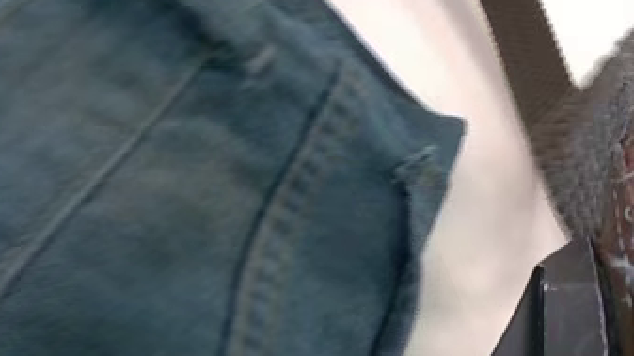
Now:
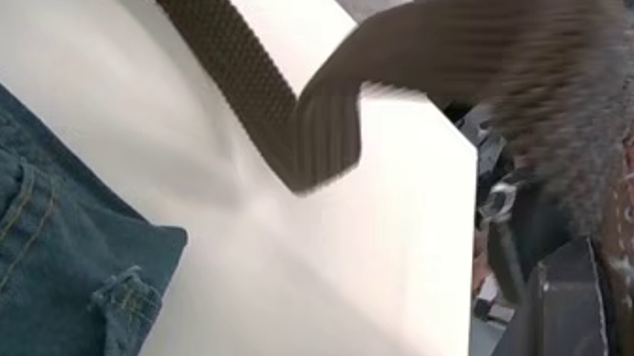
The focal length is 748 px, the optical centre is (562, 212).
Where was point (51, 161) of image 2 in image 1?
[358, 55]
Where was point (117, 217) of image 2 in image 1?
[411, 105]
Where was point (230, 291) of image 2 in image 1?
[502, 182]
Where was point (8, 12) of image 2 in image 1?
out of view
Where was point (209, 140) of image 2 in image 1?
[479, 42]
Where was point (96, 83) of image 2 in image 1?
out of view
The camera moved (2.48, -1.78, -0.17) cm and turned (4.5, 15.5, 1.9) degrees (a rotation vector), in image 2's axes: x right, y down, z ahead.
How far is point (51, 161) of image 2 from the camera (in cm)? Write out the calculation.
Match in image 1: (358, 55)
Lens distortion: too large to triangulate
Depth by eye ≈ 25.7 cm
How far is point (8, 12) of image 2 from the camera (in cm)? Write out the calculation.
Match in image 1: out of view, so can't triangulate
Depth by eye ≈ 28.1 cm
